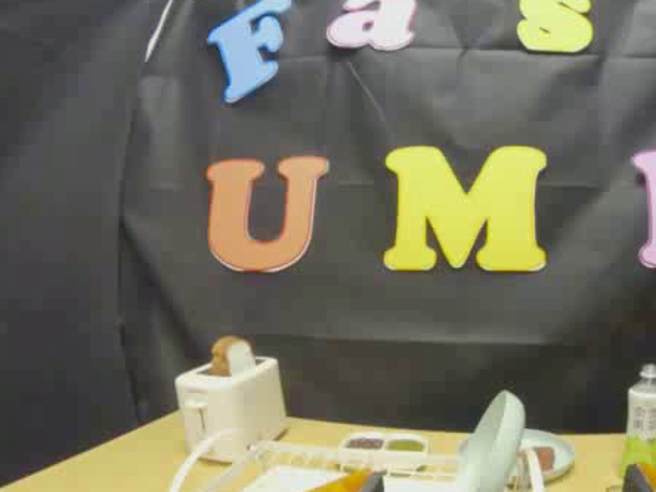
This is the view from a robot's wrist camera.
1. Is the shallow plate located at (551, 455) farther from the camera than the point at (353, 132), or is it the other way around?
The point at (353, 132), I'd say.
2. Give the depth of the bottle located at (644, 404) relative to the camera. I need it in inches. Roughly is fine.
That's 20 inches.
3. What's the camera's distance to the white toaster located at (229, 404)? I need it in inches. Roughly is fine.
It's 27 inches away.
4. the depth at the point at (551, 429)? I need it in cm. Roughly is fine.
Around 85 centimeters.
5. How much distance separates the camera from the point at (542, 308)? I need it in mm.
It's roughly 887 millimeters from the lens.
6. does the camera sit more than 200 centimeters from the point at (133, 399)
No.
